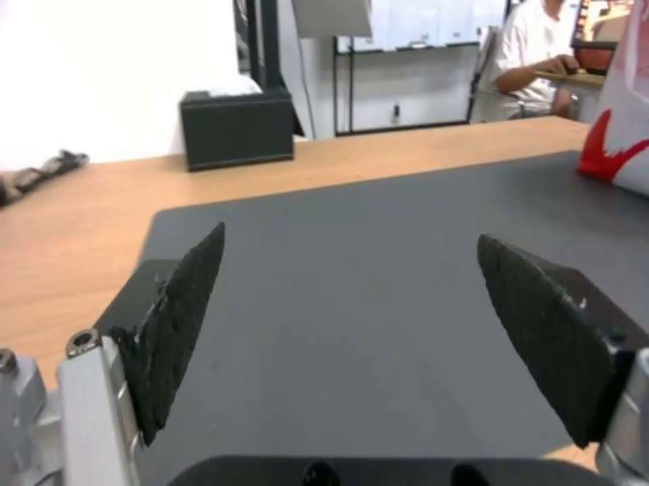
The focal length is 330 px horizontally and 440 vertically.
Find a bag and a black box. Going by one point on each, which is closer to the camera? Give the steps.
Bag: at (616, 154), depth ≈ 49.3 cm
Black box: at (247, 129), depth ≈ 61.3 cm
Depths: 49.3 < 61.3
Closer to the camera: bag
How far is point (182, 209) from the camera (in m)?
0.485
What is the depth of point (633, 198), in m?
0.501
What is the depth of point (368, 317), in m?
0.307
